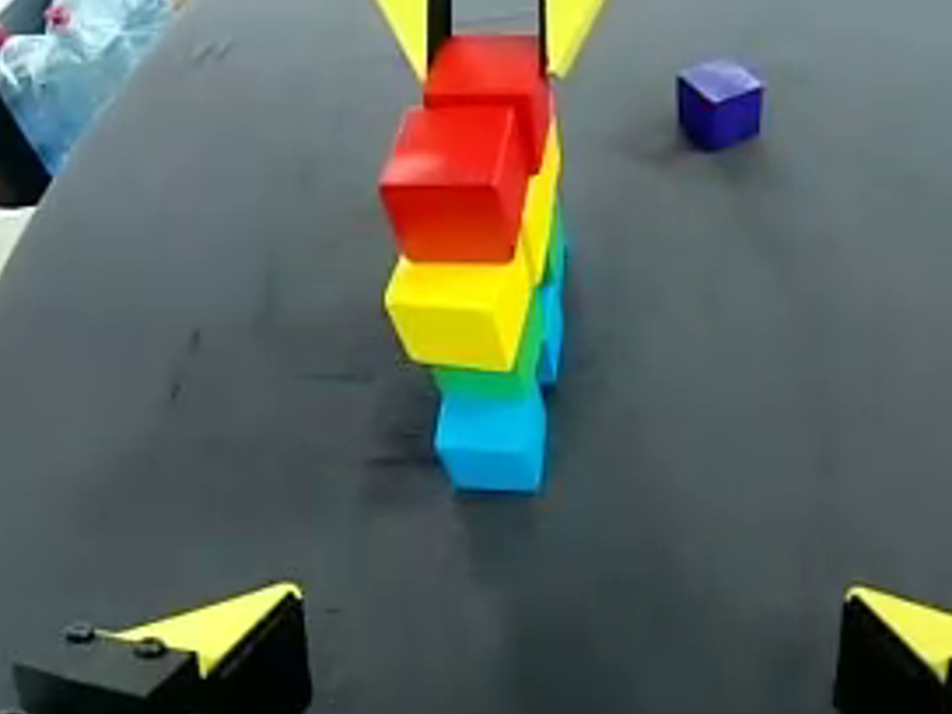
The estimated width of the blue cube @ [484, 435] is 3.5 cm.
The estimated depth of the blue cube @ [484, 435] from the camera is 23.0 cm.
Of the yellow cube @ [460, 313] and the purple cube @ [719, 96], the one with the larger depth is the purple cube.
